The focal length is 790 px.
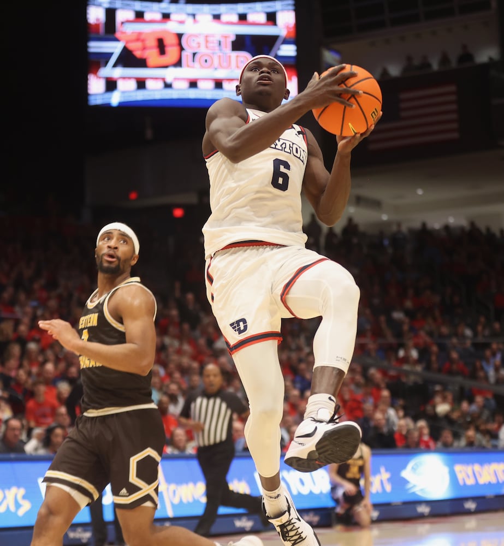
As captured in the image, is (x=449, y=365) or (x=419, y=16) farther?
(x=419, y=16)

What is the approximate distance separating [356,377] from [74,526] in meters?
7.21

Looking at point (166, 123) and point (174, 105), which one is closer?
point (174, 105)

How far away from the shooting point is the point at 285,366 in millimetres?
14648

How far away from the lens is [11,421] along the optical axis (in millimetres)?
8586

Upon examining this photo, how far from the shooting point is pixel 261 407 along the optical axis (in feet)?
12.4

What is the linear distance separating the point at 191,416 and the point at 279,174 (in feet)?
16.9

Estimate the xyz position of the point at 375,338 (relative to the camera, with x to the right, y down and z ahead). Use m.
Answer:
(2.68, 1.42, 17.23)

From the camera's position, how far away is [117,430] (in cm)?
450

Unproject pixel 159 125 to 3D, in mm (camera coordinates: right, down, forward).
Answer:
(-2629, -4168, 22469)

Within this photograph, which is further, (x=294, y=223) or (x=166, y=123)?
(x=166, y=123)

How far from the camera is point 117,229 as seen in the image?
4.98 metres

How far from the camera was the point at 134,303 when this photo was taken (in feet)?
15.1

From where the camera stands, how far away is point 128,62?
18.6 m

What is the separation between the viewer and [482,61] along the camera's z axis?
814 inches

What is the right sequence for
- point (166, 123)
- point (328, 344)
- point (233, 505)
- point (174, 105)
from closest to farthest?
point (328, 344) → point (233, 505) → point (174, 105) → point (166, 123)

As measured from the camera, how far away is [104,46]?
1845 centimetres

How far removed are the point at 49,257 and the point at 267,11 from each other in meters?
7.86

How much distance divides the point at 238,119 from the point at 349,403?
9.55 metres

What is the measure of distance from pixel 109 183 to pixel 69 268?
629 cm

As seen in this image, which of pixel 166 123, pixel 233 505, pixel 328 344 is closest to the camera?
pixel 328 344

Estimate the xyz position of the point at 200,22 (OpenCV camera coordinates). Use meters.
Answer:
(-1.22, -5.97, 18.91)

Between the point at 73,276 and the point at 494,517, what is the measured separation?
10.2 metres
